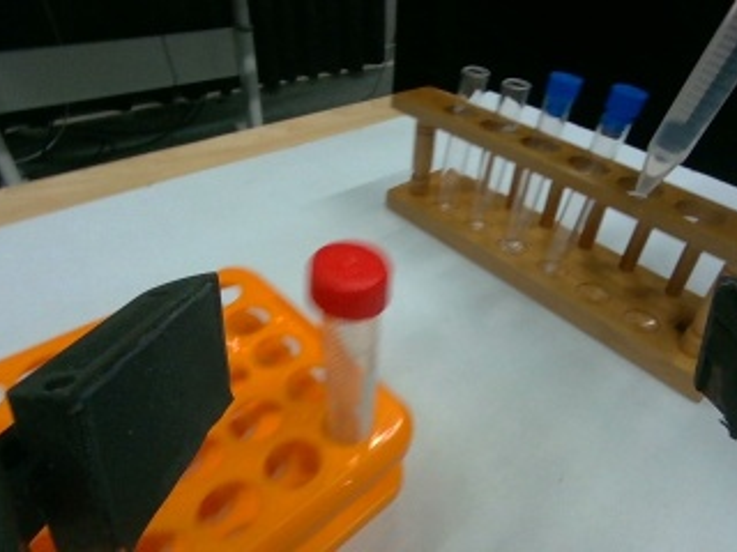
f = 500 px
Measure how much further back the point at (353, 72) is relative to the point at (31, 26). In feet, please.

3.2 ft

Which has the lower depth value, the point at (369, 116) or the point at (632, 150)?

The point at (632, 150)

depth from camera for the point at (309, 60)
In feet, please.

7.7 ft

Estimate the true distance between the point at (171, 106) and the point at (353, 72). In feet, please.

3.0 ft

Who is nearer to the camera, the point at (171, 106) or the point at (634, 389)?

The point at (634, 389)

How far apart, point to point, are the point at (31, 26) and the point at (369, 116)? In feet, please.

5.0 ft

